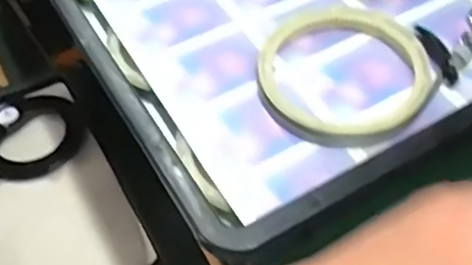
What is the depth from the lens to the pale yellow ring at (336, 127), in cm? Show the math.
Edges: (256, 76), (436, 76)
Actual span parallel to the image plane ≈ 13.3 cm
Span in the image = 436 − 256 = 180 px
Focal length ≈ 580 px
Distance = focal length × actual span / span in the image = 580 × 13.3 / 180 = 42.9 cm
